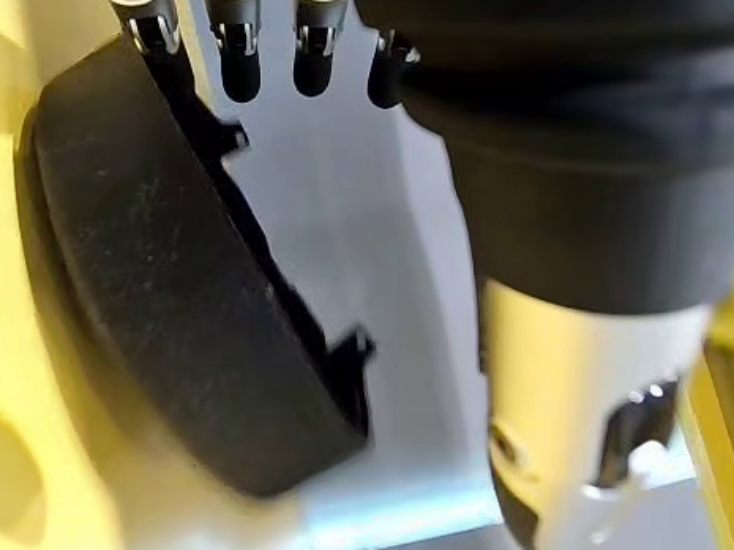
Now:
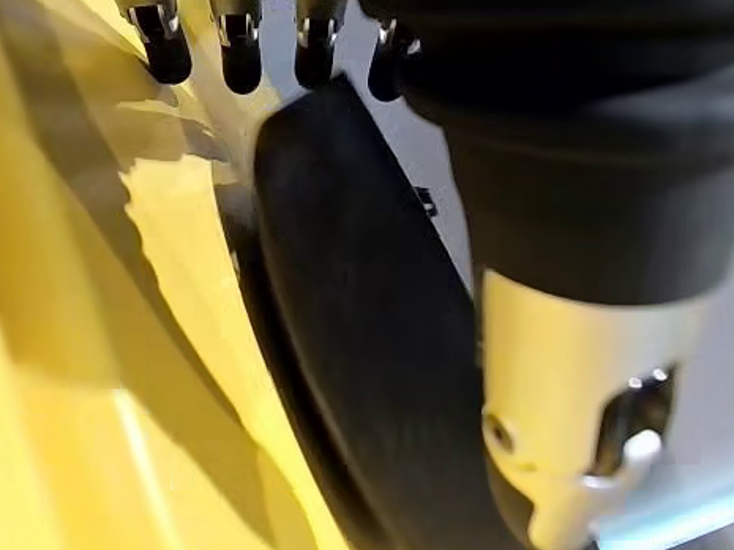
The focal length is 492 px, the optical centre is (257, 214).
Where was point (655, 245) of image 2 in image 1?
on the gripper
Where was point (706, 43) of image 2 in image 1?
on the gripper
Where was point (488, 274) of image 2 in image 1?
on the gripper
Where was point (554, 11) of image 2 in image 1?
on the gripper
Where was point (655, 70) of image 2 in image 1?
on the gripper
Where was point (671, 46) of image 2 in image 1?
on the gripper
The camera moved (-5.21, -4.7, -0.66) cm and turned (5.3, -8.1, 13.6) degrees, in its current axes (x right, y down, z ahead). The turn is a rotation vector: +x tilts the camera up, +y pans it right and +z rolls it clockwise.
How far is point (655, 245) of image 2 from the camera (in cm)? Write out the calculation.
Match in image 1: it moves with the camera, so can't triangulate
Depth by eye ~ 5.8 cm
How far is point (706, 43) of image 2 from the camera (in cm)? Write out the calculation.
Match in image 1: it moves with the camera, so can't triangulate
Depth by eye ~ 4.8 cm
